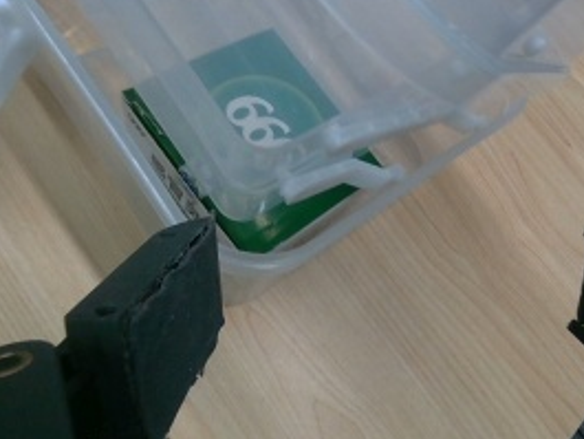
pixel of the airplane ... Not found
